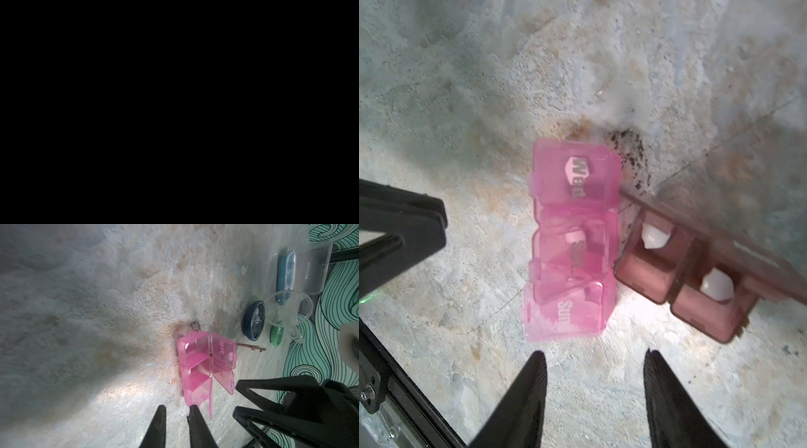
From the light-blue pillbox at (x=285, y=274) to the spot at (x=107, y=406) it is 0.427 m.
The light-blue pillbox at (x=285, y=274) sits 0.303 m from the camera.
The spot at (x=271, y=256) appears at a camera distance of 0.273 m.
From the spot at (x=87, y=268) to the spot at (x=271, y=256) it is 0.347 m.
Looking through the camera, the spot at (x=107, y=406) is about 0.111 m away.
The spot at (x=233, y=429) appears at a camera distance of 0.310 m.
